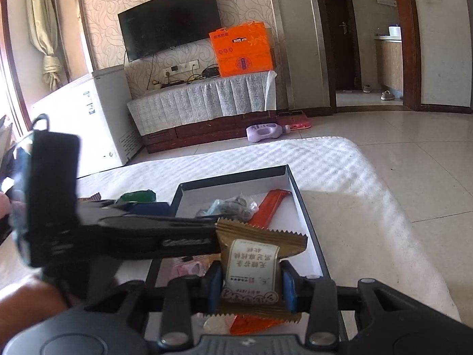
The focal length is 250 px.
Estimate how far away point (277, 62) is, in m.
1.91
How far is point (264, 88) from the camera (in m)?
1.70
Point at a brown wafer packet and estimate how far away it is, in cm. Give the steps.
Position in the image: (252, 252)
Endpoints: (254, 314), (262, 228)
Size in the image = sqrt((262 - 254)**2 + (314 - 228)**2) = 86 px
True size ~ 4.5 cm
Distance from the camera = focal length * true size / size in the image = 250 * 4.5 / 86 = 13.1 cm
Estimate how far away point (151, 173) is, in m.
0.54
